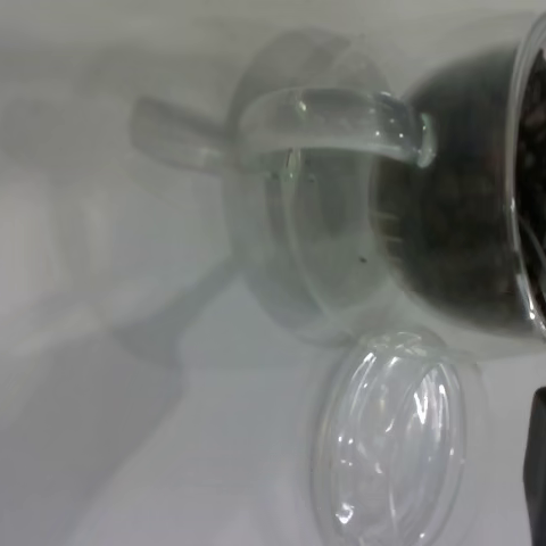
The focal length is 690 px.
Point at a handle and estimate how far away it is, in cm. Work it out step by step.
Position in the image: (349, 120)
Opposite edges: (130, 132), (431, 126)
Span in pixels = sqrt((431 - 130)**2 + (132 - 126)**2) = 301 px
Physical span ~ 7.5 cm
Distance = focal length * physical span / span in pixels = 690 * 7.5 / 301 = 17.2 cm
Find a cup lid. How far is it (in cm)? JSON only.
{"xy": [390, 469], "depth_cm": 26.6}
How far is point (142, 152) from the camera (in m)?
0.178
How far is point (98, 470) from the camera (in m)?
0.169
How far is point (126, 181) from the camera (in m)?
0.174
